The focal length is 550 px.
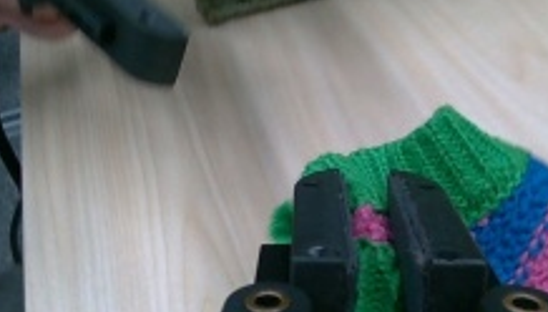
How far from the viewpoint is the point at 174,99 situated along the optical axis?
0.280 meters

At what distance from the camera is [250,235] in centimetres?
22.1

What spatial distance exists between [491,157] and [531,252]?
0.072 feet

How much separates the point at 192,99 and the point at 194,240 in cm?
8.3

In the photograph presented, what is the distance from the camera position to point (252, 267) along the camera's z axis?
0.695ft

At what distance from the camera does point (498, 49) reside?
272 millimetres

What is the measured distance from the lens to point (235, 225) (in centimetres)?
22.6

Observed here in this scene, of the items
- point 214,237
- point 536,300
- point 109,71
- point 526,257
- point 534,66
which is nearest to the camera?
point 536,300

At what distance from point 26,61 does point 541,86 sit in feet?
0.899

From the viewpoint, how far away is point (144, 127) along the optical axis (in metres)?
0.271

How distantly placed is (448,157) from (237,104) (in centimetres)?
16.6

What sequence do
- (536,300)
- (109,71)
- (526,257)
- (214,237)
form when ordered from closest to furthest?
(536,300)
(526,257)
(214,237)
(109,71)

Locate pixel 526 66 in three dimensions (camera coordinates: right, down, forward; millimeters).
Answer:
(123, -44, 260)

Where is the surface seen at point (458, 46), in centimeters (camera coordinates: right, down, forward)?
(9.5, -5.6, 27.7)

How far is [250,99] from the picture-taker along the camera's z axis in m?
0.273

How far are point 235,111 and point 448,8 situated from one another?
13.3 cm

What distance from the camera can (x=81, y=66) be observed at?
1.009ft

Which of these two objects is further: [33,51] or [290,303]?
[33,51]

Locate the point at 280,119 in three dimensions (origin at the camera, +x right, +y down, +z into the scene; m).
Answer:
(0.003, -0.017, 0.261)

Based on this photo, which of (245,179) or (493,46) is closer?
(245,179)

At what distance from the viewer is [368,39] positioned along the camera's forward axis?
290 millimetres

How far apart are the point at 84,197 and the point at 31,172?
3.4 centimetres
